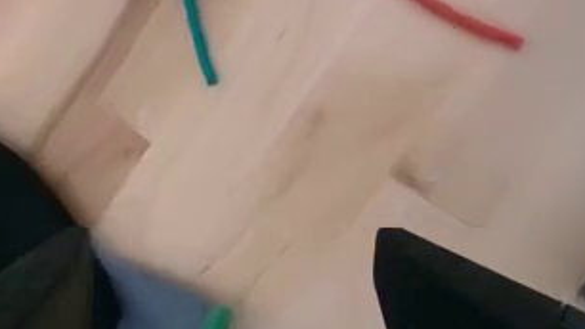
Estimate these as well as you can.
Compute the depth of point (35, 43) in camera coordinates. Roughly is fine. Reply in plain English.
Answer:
Roughly 282 millimetres from the viewpoint.
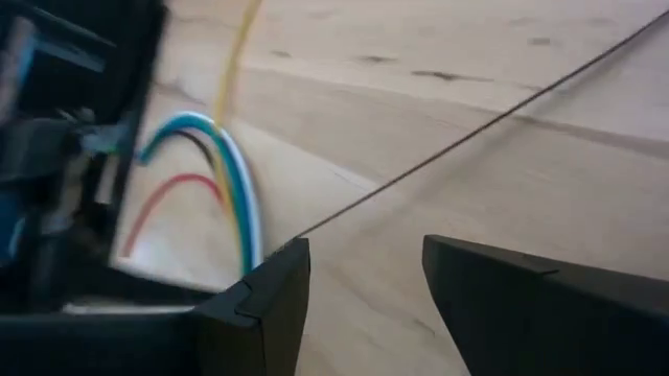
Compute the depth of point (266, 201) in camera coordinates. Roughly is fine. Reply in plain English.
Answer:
Roughly 226 millimetres from the viewpoint.
